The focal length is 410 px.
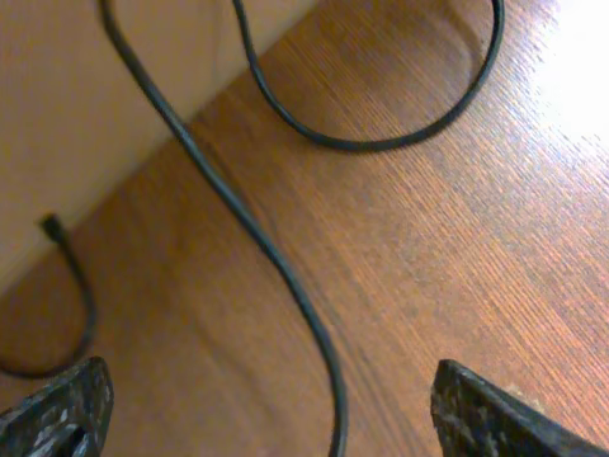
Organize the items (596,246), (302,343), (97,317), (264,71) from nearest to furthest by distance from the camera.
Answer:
(596,246) → (302,343) → (264,71) → (97,317)

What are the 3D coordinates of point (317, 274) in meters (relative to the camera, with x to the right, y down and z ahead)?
(0.008, 0.030, 0.269)

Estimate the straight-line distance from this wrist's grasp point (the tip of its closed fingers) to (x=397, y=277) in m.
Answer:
0.172

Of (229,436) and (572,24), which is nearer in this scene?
(572,24)

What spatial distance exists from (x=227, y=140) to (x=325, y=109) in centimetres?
7.4

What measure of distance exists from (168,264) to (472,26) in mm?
258

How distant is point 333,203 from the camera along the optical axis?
0.888 feet

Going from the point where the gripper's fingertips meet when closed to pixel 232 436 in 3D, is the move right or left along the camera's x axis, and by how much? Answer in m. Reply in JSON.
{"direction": "left", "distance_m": 0.042}

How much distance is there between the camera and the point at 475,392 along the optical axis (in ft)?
0.255

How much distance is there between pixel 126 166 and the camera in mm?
321

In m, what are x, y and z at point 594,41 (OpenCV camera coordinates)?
(0.158, -0.103, 0.236)

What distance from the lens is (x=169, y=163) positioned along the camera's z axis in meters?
0.312

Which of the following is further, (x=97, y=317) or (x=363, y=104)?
(x=97, y=317)

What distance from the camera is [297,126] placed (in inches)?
11.01

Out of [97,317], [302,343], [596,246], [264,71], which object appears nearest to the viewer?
[596,246]

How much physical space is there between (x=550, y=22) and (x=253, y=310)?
0.249m

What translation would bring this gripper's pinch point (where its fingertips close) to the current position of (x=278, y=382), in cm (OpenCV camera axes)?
(-1.0, 6.7, 17.6)

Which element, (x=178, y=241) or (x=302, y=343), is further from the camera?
(x=178, y=241)

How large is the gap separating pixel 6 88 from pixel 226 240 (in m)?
0.158

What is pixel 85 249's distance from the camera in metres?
0.330

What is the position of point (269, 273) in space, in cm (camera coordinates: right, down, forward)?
(-2.4, 3.1, 27.9)

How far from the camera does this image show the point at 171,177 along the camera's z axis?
31.0cm

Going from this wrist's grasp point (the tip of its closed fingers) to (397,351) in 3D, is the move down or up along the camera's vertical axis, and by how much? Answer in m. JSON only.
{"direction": "down", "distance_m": 0.039}

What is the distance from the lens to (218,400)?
282mm

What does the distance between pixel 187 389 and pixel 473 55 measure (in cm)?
29.0

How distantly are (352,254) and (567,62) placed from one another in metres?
0.161

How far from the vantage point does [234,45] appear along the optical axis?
0.283 m
